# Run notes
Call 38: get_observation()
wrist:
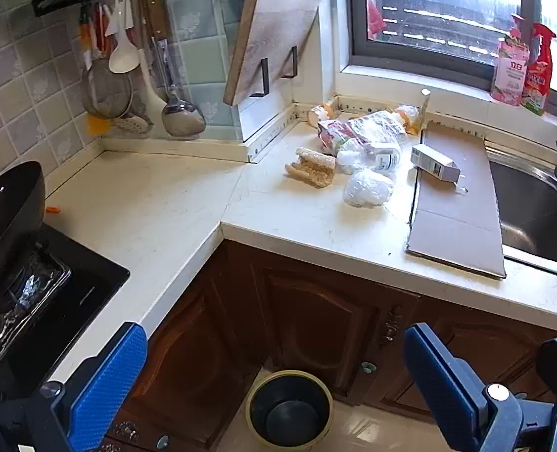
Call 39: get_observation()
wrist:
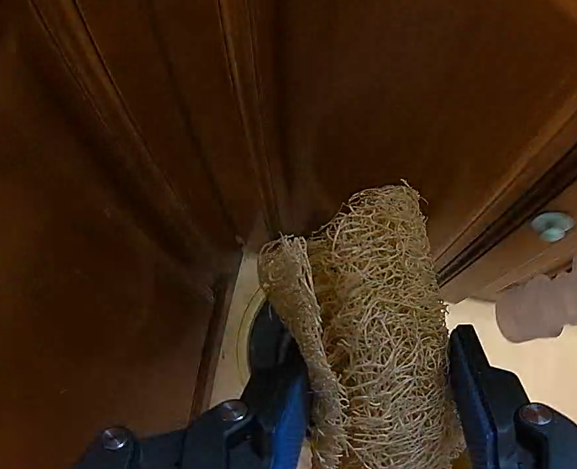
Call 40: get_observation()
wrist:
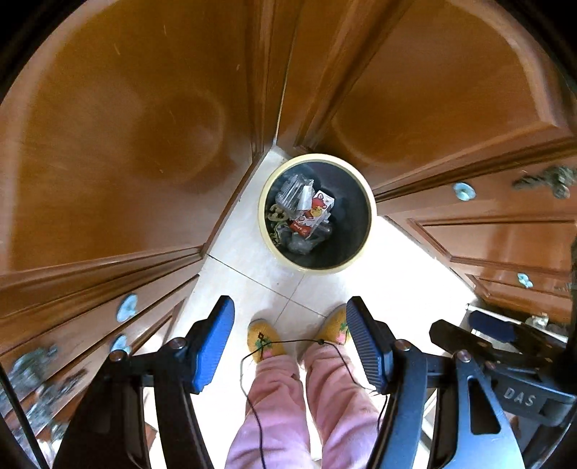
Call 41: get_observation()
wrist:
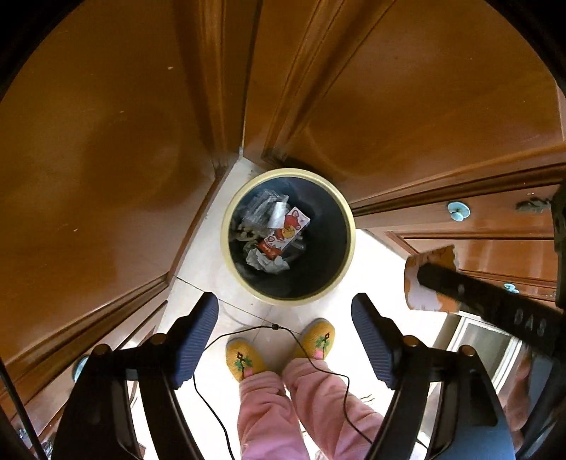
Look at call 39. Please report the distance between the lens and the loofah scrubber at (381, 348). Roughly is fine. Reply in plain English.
The loofah scrubber at (381, 348) is at a depth of 11 centimeters.

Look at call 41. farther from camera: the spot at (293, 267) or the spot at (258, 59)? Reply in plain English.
Between the spot at (293, 267) and the spot at (258, 59), the more distant from the lens is the spot at (293, 267).

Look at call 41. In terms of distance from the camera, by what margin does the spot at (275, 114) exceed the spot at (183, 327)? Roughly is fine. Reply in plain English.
The front-to-back separation from the spot at (183, 327) back to the spot at (275, 114) is 20 centimeters.

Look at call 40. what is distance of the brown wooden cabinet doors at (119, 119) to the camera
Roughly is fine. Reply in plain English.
The brown wooden cabinet doors at (119, 119) are at a depth of 8 centimeters.

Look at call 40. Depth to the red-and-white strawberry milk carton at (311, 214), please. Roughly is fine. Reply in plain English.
The photo places the red-and-white strawberry milk carton at (311, 214) at a depth of 57 centimeters.

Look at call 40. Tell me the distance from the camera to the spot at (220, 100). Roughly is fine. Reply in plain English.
The distance from the camera to the spot at (220, 100) is 18 centimeters.

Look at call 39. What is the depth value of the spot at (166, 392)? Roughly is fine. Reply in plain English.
From the lens, the spot at (166, 392) is about 41 centimeters away.

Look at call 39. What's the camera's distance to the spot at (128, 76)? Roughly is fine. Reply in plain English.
The distance from the camera to the spot at (128, 76) is 22 centimeters.

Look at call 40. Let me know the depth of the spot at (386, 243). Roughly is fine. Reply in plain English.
The camera sees the spot at (386, 243) at a depth of 68 centimeters.

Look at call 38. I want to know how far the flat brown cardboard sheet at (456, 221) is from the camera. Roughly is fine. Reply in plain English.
The distance from the camera to the flat brown cardboard sheet at (456, 221) comes out to 45 centimeters.

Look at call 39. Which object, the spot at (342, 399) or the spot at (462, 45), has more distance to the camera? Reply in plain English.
Of the pair the spot at (342, 399) and the spot at (462, 45), the one farther out is the spot at (462, 45).

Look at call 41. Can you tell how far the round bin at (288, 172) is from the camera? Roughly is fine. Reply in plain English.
The round bin at (288, 172) is at a depth of 37 centimeters.

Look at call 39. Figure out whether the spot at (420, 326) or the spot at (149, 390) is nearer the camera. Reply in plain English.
The spot at (149, 390) and the spot at (420, 326) differ in depth, and the closer of them is the spot at (420, 326).

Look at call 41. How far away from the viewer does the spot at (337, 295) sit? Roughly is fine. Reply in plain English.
The spot at (337, 295) is at a depth of 64 centimeters.

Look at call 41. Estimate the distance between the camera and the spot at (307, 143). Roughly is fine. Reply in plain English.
The range from the camera to the spot at (307, 143) is 33 centimeters.

